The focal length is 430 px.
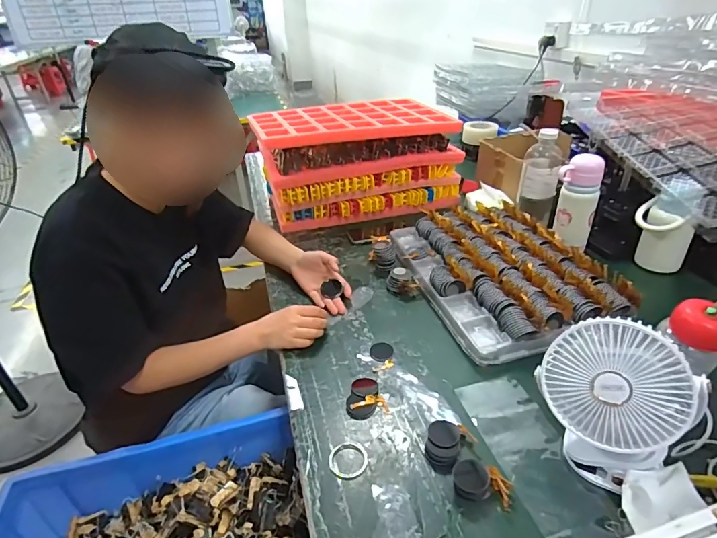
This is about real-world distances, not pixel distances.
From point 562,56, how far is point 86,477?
1.84 meters

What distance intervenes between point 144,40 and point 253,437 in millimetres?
632

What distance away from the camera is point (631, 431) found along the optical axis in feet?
1.56

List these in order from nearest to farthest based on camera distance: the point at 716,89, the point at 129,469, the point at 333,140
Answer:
the point at 129,469, the point at 716,89, the point at 333,140

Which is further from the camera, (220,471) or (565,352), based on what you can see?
(220,471)

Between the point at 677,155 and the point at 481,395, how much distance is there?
0.50m

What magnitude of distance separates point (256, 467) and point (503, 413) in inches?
15.96

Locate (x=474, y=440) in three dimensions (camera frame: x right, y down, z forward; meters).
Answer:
(0.156, 0.230, 0.577)

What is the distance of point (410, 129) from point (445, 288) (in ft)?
1.48

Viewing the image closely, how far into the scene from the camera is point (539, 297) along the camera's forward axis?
73.6 cm

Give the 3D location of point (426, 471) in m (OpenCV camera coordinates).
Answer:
(0.086, 0.257, 0.546)

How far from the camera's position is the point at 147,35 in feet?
2.05

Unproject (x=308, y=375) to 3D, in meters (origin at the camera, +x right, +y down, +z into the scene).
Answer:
(-0.080, 0.172, 0.694)

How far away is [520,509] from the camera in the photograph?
504 millimetres

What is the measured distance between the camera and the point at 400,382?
67.2 centimetres

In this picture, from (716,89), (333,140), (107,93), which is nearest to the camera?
(107,93)

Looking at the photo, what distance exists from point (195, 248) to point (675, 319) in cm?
82.3

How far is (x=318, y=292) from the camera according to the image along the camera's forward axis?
0.86 m

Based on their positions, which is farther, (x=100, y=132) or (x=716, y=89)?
(x=716, y=89)

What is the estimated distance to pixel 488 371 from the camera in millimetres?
683

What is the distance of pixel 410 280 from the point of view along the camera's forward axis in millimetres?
873

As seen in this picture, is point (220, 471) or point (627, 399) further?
point (220, 471)

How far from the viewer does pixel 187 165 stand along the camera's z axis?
67.4cm
